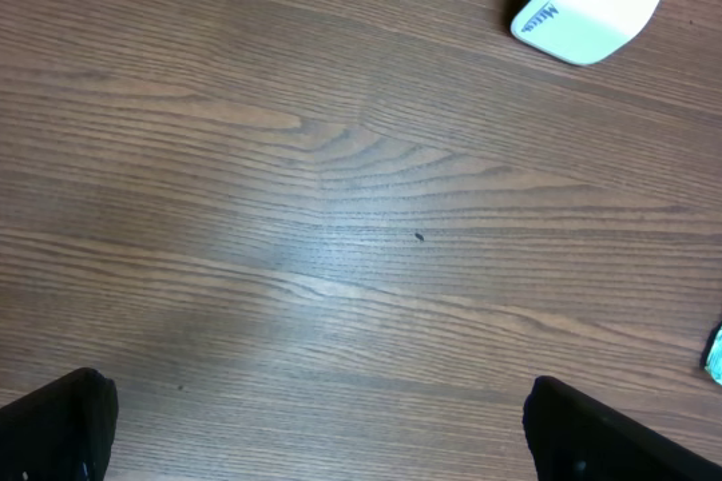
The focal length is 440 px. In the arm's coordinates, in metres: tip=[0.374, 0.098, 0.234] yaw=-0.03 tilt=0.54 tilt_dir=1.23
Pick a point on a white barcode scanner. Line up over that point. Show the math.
White barcode scanner: at (576, 28)
Spot straight below the gripper: (256, 302)
Offset right in the picture ~ 0.245 m
Offset up in the picture ~ 0.220 m
Picture right, in the arm's axes = (cos(yaw), sin(yaw)) = (cos(-0.03), sin(-0.03)) = (1.000, -0.030)
Picture up, in the arm's axes = (-sin(yaw), cos(yaw)) = (0.030, 1.000)
Move = offset right * picture right + offset up * picture up = 0.245 * (1.000, -0.030) + 0.220 * (0.030, 1.000) = (0.252, 0.213) m
Target = tip + move = (0.374, 0.098) + (0.252, 0.213) = (0.626, 0.311) m
Distance to move = sqrt(0.252**2 + 0.213**2) = 0.330 m
Lined up to begin with (within 0.02 m)? 0.330 >= 0.02, so no
